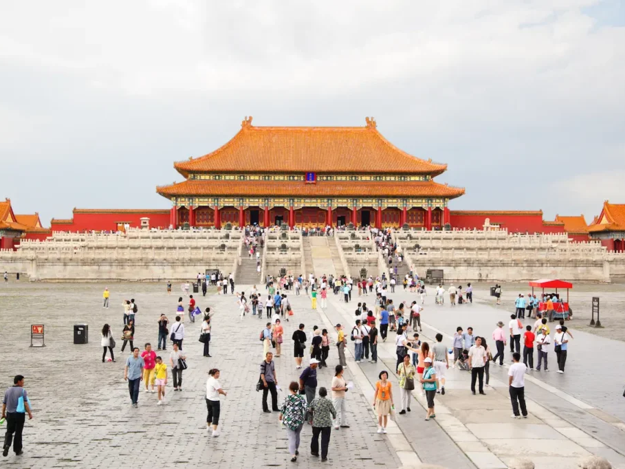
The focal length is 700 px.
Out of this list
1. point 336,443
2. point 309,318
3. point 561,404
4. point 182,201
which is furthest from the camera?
point 182,201

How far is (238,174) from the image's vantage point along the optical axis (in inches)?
2967

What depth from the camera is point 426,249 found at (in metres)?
55.0

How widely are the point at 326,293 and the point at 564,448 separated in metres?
29.3

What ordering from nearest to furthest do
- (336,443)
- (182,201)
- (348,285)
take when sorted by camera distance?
(336,443) < (348,285) < (182,201)

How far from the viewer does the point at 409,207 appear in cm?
7392

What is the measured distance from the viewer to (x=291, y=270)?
158 ft

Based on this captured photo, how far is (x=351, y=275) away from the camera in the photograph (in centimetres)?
4794

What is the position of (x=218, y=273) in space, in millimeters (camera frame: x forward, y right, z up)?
(47499, -6391, -2634)

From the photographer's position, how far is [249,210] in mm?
75933

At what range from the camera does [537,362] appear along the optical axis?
739 inches

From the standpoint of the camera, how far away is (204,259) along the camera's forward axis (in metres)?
50.2

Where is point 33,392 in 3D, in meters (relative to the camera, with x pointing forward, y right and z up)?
(14.67, -5.86, -3.31)

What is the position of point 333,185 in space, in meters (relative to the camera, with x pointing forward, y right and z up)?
(75.21, 2.21, 5.27)

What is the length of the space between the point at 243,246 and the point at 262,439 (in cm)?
4388

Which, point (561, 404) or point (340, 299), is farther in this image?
point (340, 299)

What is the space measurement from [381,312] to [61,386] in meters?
10.7

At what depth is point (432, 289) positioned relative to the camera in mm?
44707

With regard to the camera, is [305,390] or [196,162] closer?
[305,390]

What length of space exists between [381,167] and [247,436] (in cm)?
6511

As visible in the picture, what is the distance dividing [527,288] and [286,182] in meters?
35.2

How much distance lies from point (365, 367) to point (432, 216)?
58184mm

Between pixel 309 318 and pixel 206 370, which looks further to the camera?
pixel 309 318
